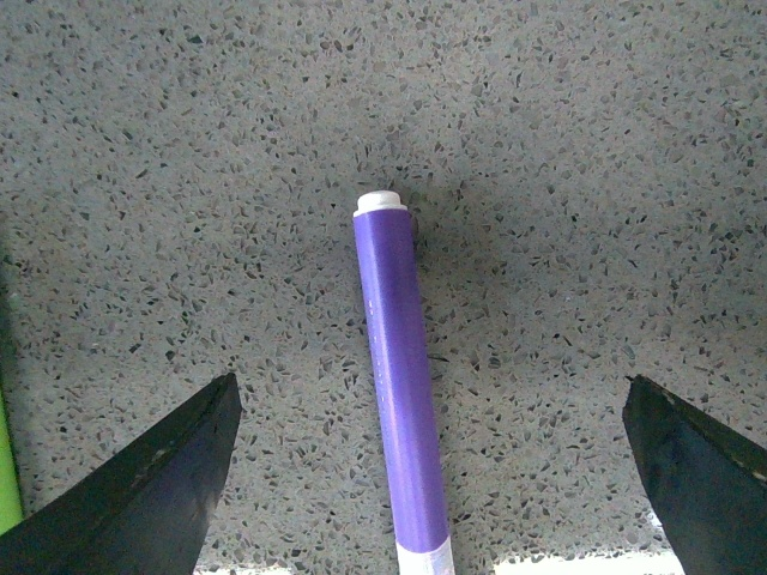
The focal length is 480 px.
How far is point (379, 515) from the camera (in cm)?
14.0
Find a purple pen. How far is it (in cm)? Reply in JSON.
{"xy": [381, 218], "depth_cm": 12.8}
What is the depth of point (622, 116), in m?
0.138
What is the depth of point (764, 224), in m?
0.137
